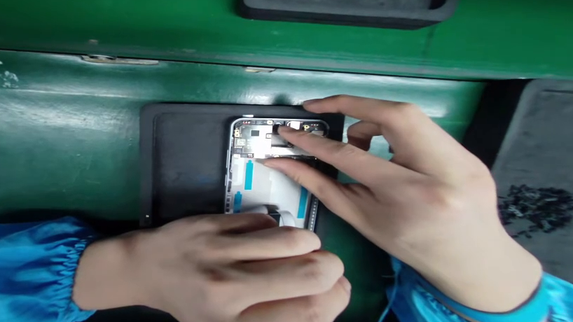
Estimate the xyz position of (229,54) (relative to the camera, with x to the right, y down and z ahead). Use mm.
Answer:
(-40, -116, 163)

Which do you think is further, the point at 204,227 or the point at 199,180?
the point at 199,180

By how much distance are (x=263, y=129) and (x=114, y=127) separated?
0.127 metres

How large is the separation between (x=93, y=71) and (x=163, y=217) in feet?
0.589

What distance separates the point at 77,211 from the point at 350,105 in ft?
0.821

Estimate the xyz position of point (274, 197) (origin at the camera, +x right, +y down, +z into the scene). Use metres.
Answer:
(-0.012, 0.041, 0.213)

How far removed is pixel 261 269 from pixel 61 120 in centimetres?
19.9

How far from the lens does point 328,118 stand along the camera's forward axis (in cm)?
19.2

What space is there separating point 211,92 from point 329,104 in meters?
0.087

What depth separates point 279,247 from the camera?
0.140 m

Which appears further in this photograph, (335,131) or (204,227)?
(335,131)

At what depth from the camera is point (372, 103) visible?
0.144 meters

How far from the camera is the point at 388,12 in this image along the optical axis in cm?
18.1

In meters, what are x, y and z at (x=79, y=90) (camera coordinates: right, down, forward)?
(-0.158, -0.070, 0.120)

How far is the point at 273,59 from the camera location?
0.180 meters

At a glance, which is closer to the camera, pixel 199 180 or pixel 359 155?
pixel 359 155

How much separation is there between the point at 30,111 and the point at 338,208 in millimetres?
256

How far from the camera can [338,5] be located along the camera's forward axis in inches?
6.72

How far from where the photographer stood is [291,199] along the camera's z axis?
0.722 ft

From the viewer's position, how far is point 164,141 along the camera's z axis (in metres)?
0.159

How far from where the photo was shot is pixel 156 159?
0.163 metres
